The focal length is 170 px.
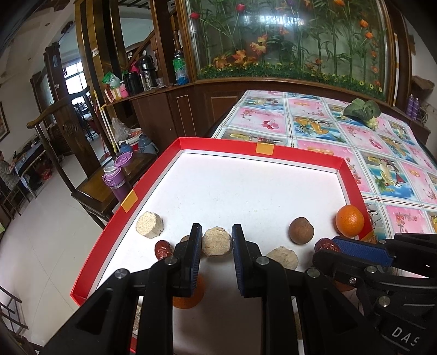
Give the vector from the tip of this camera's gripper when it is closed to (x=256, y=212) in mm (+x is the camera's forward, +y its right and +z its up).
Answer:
(43, 42, 6)

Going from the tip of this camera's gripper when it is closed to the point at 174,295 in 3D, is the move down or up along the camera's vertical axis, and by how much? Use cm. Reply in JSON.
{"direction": "down", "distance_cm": 1.8}

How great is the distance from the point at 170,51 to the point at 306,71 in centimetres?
116.1

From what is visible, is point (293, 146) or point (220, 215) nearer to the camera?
point (220, 215)

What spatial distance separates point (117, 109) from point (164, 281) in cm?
204.2

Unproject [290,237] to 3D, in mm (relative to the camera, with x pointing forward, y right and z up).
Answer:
(136, 66, -47)

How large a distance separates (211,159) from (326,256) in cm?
19.9

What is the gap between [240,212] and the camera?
176 millimetres

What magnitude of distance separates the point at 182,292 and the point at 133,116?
6.767 feet

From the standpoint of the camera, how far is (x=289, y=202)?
0.590 feet

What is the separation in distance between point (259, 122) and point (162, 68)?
133.6 centimetres

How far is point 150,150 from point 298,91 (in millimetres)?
1385

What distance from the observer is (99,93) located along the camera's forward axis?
1345 millimetres

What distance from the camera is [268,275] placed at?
2.62 inches

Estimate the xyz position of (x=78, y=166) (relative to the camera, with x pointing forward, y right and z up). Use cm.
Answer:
(207.0, -226.7, 29.3)

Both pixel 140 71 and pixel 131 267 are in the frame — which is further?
pixel 140 71

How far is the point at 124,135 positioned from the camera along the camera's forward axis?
60.68 inches

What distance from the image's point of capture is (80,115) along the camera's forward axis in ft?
7.881

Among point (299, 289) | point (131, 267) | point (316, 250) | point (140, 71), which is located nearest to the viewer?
point (299, 289)

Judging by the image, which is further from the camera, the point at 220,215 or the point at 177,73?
the point at 177,73

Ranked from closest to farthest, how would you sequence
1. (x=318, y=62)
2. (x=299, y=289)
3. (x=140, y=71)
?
(x=299, y=289) → (x=318, y=62) → (x=140, y=71)

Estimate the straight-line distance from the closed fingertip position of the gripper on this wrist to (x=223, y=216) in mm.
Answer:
44

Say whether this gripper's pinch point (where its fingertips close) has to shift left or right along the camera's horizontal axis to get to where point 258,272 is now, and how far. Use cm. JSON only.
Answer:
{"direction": "right", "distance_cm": 2.1}

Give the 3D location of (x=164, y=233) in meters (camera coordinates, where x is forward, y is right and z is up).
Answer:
(0.162, -0.054, -0.050)

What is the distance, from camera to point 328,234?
0.142 metres

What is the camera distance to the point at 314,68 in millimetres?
914

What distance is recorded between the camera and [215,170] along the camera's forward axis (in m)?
0.231
